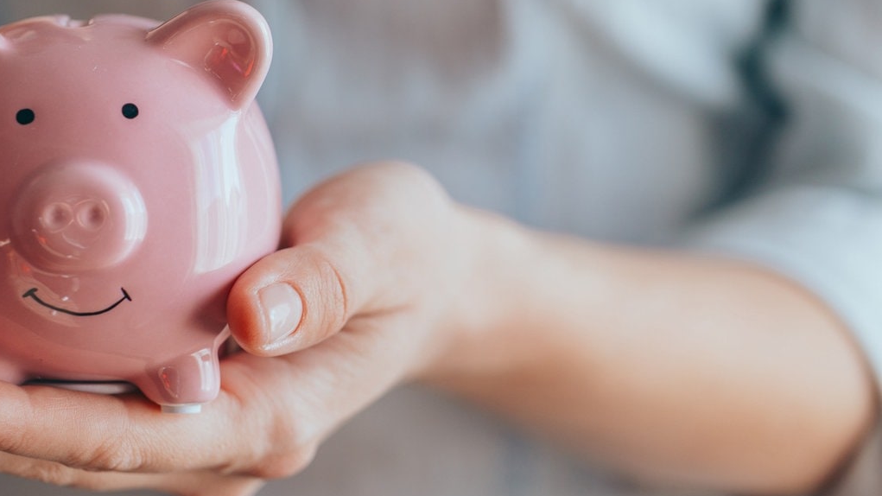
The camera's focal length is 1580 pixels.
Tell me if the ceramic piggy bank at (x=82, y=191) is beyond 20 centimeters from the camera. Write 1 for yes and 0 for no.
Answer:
1
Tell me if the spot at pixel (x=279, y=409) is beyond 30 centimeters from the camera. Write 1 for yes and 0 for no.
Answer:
1
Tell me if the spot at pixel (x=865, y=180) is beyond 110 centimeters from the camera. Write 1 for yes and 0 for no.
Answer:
0
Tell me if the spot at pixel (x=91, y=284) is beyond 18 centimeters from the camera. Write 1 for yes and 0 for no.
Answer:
1
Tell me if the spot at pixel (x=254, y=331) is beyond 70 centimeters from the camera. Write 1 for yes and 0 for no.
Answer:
0
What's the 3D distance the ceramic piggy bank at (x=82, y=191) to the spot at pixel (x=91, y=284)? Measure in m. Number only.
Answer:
0.025
